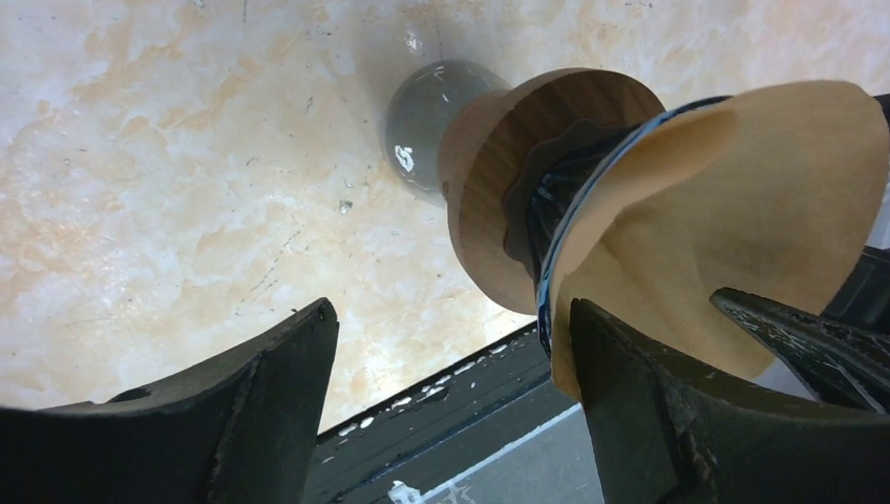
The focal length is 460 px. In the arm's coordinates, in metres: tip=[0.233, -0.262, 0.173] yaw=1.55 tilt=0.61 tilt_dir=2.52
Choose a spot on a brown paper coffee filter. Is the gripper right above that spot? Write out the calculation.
Brown paper coffee filter: at (737, 204)
Going straight down, the gripper lands at: (359, 195)
Error right in the image ≈ 0.087 m
Error up in the image ≈ 0.034 m
Image right, in the arm's axes = (cos(yaw), sin(yaw)) = (cos(1.55), sin(1.55)) = (0.021, 1.000)
Image up, in the arm's axes = (-sin(yaw), cos(yaw)) = (-1.000, 0.021)
Move = error right × image right + error up × image up = 0.087 × (0.021, 1.000) + 0.034 × (-1.000, 0.021) = (-0.032, 0.088) m
Goal = tip + move = (0.233, -0.262) + (-0.032, 0.088) = (0.201, -0.174) m
Distance to move = √((-0.032)² + 0.088²) = 0.094 m
Lined up (within 0.02 m)? 0.094 ≥ 0.02, so no
